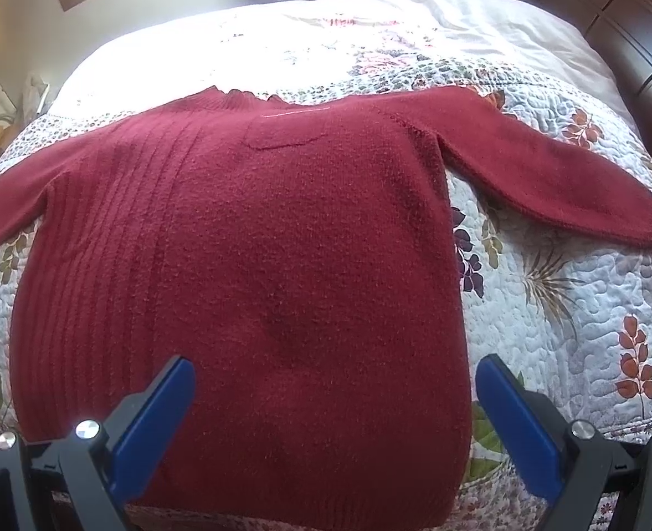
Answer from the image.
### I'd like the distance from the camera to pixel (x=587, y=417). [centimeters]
Around 25.9 cm

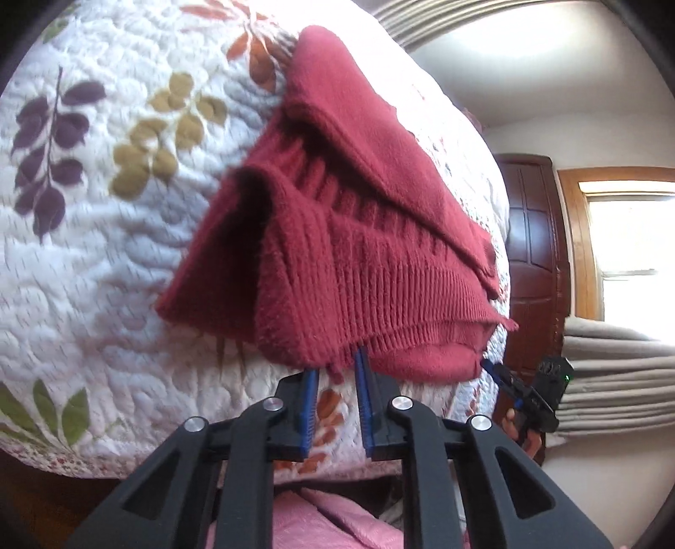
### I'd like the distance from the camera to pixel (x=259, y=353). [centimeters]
Around 16.6 cm

